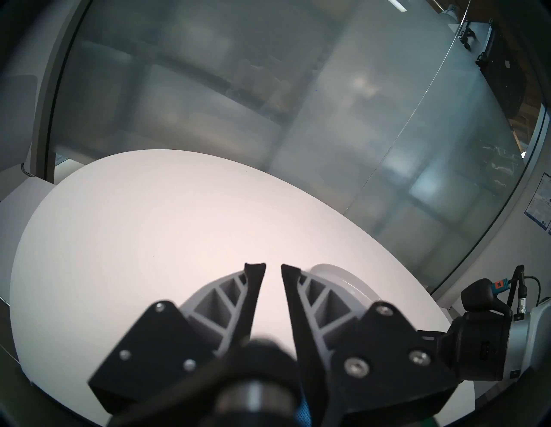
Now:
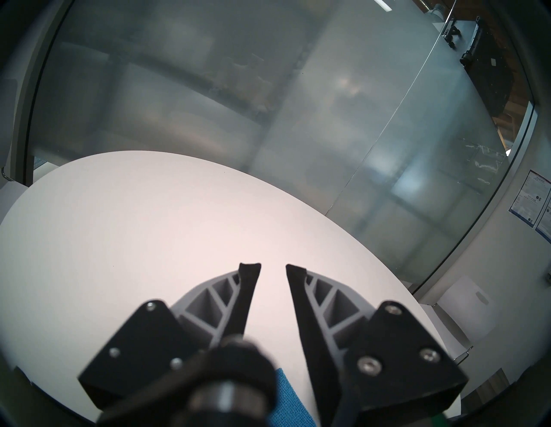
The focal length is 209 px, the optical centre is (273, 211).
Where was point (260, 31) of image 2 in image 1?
[279, 33]
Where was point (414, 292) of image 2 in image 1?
[431, 294]
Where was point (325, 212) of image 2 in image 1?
[341, 212]
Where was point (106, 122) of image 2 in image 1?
[128, 123]
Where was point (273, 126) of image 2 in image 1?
[292, 127]
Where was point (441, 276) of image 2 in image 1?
[456, 280]
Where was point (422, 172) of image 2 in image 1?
[439, 173]
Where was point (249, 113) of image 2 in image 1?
[268, 114]
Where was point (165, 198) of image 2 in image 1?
[192, 195]
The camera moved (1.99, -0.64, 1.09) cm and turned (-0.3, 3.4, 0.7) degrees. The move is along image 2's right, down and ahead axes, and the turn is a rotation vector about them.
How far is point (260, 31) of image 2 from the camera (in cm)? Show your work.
Match in image 1: (279, 33)
Lens distortion: too large to triangulate
Estimated depth: about 64.6 cm
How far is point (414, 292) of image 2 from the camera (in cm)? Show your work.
Match in image 1: (431, 294)
Lens distortion: too large to triangulate
Estimated depth: about 169.8 cm
